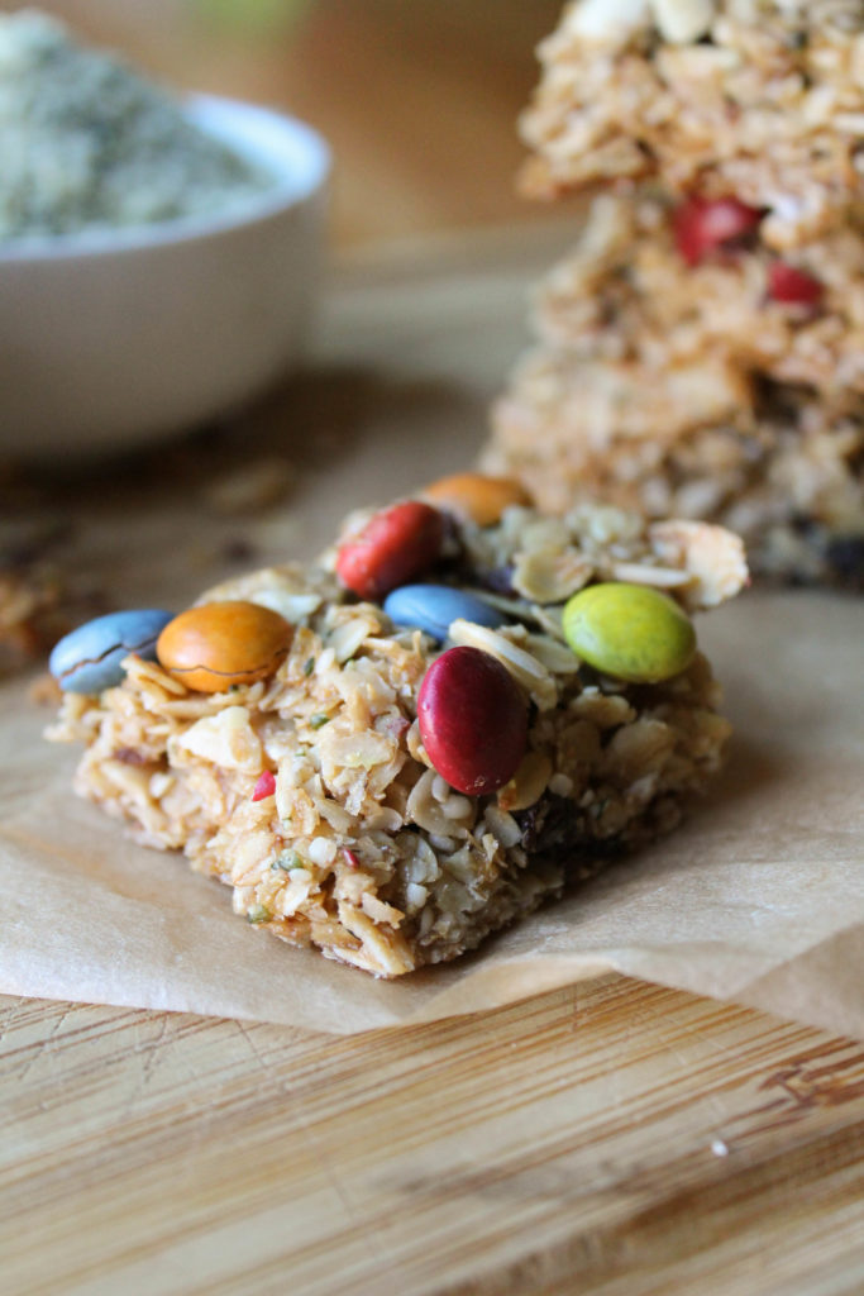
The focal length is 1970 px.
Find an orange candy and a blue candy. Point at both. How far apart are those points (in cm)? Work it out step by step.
Orange candy: pixel (223, 644), depth ~ 18.5 cm
Blue candy: pixel (105, 648), depth ~ 19.3 cm
Difference in the image plane ~ 1.2 cm
Depth difference = 19.3 - 18.5 = 0.8 cm
Straight-line distance = sqrt(difference in the image plane**2 + depth difference**2) = sqrt(1.2**2 + 0.8**2) = 1.4 cm
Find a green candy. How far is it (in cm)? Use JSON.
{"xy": [629, 632], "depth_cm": 18.6}
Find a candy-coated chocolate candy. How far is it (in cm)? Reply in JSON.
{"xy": [472, 720], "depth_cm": 17.2}
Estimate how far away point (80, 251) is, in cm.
24.7
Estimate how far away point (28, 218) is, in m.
0.256
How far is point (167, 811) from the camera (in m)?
0.189
